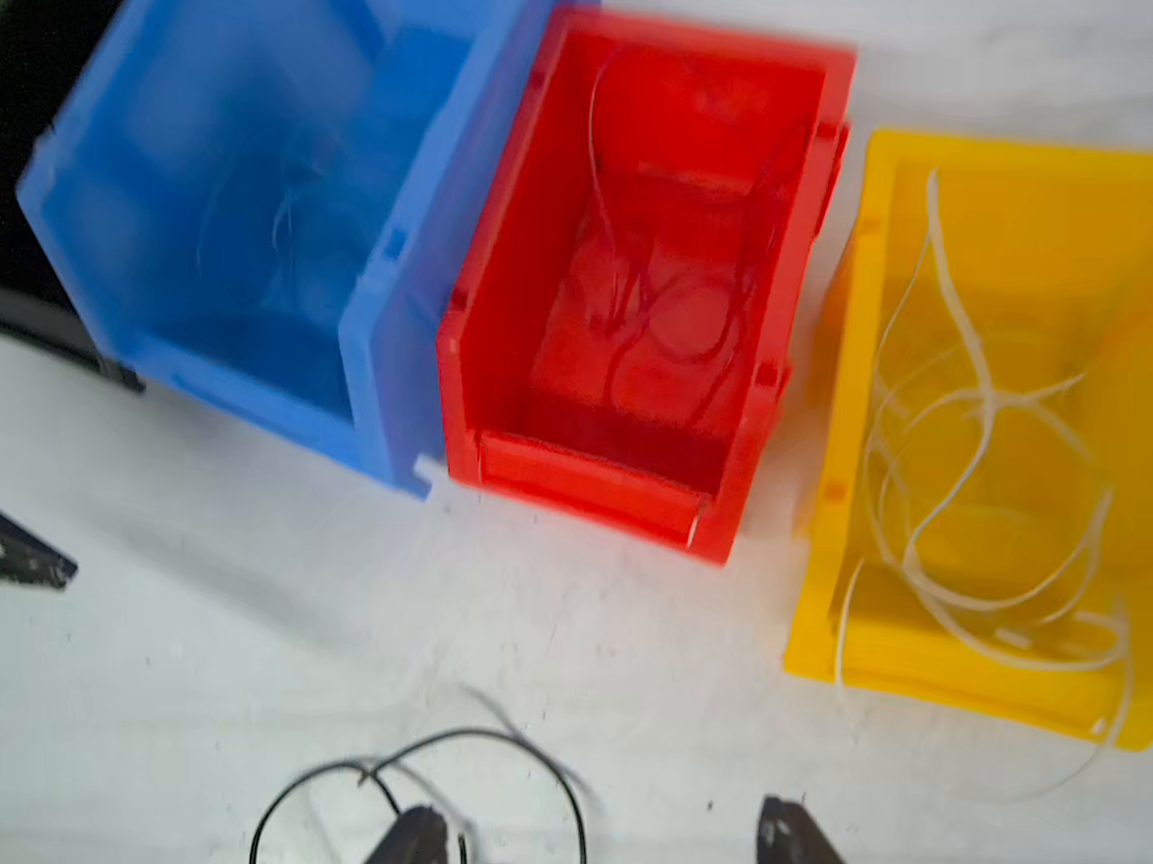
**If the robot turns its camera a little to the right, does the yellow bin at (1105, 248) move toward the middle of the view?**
yes

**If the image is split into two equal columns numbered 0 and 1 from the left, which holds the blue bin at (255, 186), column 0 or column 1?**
column 0

